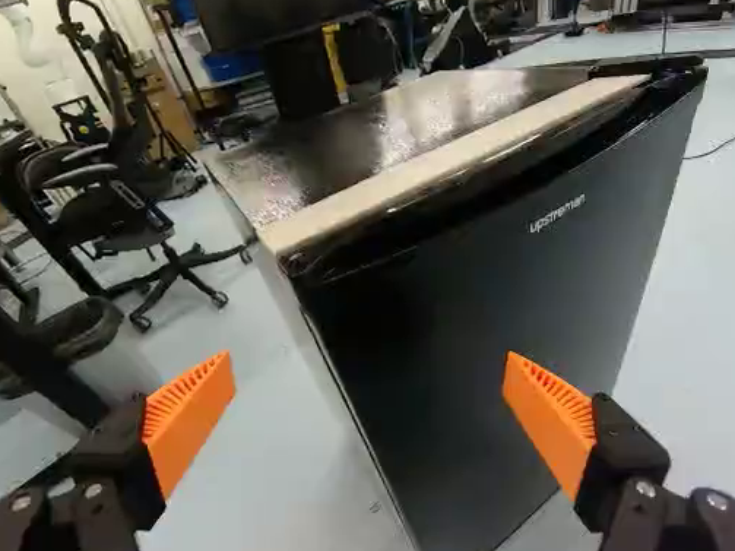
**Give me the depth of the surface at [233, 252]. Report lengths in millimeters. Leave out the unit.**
1943

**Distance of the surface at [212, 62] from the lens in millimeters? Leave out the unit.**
4122

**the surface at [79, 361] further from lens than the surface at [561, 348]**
yes

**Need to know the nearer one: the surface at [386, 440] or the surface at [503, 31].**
surface at [386, 440]

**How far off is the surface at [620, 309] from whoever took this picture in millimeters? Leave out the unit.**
487

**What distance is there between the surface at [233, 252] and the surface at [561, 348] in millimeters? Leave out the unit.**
1815

